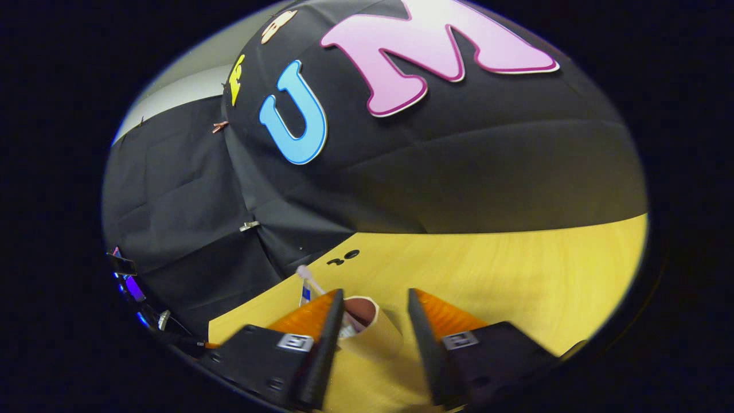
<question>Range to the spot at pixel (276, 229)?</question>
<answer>85.7 centimeters</answer>
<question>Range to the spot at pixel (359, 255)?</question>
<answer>52.5 centimeters</answer>
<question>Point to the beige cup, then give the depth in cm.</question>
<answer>(371, 335), 14.9 centimeters</answer>
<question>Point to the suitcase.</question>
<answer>No suitcase in view</answer>
